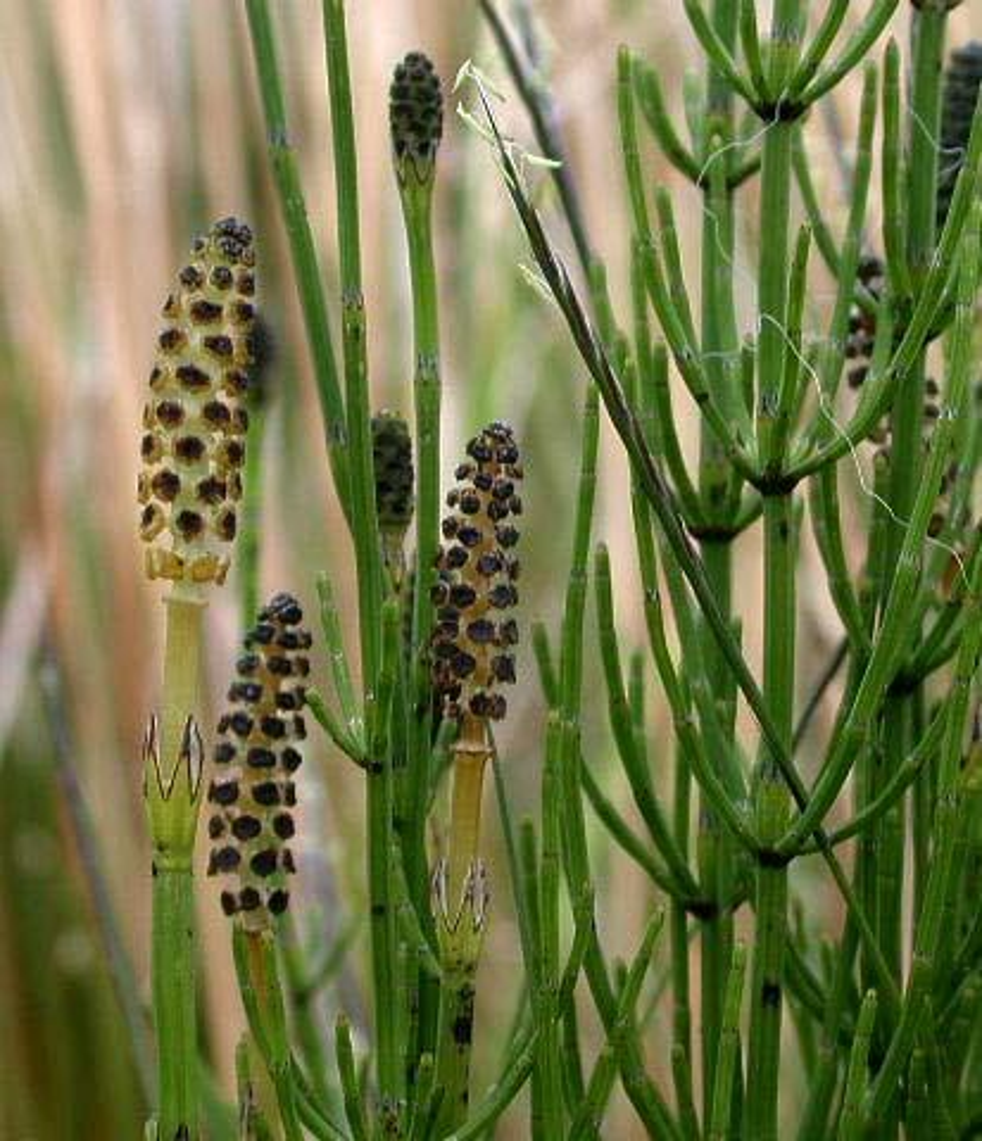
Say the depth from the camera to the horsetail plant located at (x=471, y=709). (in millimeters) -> 230 millimeters or so.
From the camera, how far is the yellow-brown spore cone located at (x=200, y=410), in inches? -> Roughly 8.2 inches from the viewpoint.
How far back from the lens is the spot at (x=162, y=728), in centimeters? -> Its depth is about 21.3 centimeters.
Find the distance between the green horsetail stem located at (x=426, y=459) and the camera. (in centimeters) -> Somewhere near 23.6 centimeters.
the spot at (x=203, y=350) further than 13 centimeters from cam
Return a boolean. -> True
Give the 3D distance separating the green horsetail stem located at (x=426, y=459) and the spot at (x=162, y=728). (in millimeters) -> I get 35 millimeters.
